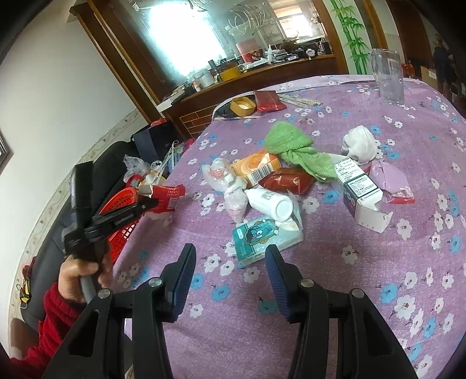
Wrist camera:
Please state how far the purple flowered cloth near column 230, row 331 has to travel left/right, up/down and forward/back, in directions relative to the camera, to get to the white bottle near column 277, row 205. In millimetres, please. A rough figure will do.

right: 49 mm, up: 133 mm, forward: 30 mm

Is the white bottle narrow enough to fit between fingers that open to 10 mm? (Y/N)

N

